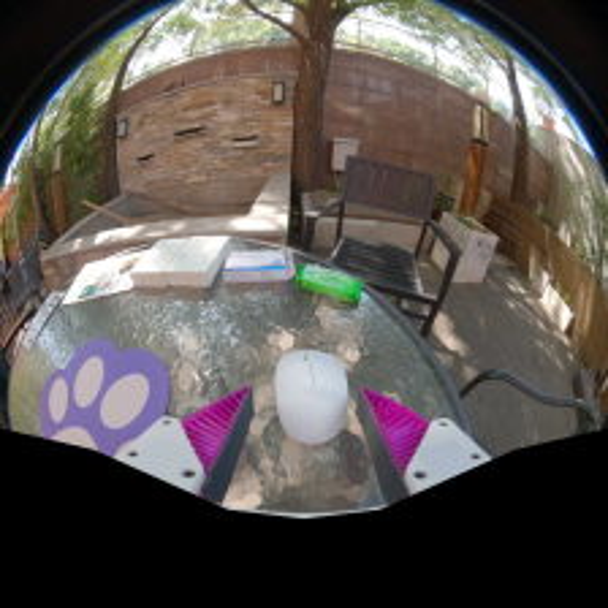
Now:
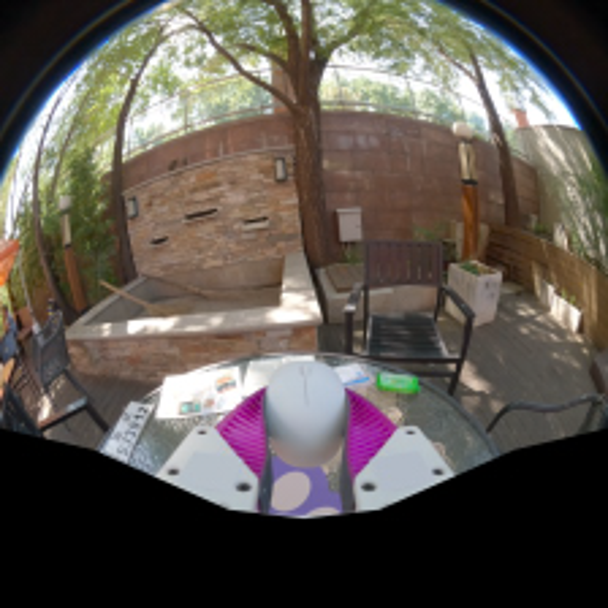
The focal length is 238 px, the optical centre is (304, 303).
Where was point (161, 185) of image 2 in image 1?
[155, 106]
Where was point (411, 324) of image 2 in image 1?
[386, 253]
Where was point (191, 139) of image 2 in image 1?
[193, 65]
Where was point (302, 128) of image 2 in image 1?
[309, 59]
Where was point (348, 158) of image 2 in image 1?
[354, 93]
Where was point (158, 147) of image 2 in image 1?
[159, 74]
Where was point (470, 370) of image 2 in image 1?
[447, 324]
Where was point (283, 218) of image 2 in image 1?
[274, 139]
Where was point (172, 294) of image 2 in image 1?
[151, 210]
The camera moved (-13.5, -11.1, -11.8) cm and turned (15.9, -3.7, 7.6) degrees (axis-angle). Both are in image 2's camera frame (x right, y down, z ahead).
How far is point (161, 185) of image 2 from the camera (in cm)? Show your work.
Same point in image 1: (155, 106)
Lens distortion: too large to triangulate
Estimated depth ≈ 255.0 cm
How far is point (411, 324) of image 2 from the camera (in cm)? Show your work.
Same point in image 1: (386, 253)
Lens distortion: too large to triangulate
Estimated depth ≈ 123.4 cm
